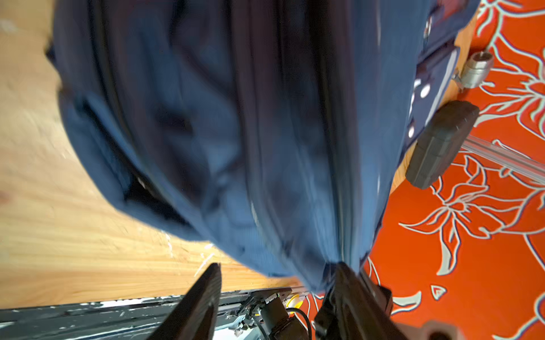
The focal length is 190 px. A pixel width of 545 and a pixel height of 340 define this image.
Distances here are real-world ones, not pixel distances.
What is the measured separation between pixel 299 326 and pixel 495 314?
0.54 m

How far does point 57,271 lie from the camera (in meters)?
0.19

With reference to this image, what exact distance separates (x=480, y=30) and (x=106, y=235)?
0.72m

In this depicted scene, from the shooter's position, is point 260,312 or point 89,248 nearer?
point 89,248

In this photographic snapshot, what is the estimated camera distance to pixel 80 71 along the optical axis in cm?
8.6

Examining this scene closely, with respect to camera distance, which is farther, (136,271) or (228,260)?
(228,260)

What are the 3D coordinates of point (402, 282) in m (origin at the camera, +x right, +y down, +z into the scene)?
(0.431, 0.374, 0.647)

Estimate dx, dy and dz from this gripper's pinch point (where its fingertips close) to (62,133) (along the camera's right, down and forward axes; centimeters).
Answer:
(-15.3, -7.2, 4.3)

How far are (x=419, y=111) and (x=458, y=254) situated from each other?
59.9 cm

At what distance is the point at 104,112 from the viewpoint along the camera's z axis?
9.3cm

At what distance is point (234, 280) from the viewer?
0.39 metres

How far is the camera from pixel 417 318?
23.54 inches

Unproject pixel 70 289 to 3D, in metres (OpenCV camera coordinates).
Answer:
(-0.219, 0.125, 0.203)

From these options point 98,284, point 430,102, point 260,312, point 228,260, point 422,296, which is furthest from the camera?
point 422,296

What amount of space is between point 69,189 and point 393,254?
84.4 cm

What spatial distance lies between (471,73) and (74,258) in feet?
2.43

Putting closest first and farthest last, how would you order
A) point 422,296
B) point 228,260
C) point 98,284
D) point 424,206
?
point 98,284, point 228,260, point 422,296, point 424,206

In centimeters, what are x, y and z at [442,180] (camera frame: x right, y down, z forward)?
(59.5, 5.4, 68.2)

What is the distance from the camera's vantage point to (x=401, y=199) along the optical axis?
2.397ft

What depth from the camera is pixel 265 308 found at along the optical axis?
20.55 inches

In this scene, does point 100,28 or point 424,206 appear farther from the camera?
point 424,206

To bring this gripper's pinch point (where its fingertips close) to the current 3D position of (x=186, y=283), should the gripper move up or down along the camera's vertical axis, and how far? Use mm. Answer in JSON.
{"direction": "down", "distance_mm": 128}

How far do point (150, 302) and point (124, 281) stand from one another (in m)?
0.07

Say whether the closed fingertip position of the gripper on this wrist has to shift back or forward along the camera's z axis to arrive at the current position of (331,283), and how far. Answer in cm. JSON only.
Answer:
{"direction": "forward", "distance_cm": 5.7}

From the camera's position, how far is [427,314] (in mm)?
589

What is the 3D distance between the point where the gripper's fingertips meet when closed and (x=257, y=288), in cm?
45.1

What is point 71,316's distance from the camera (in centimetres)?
22.3
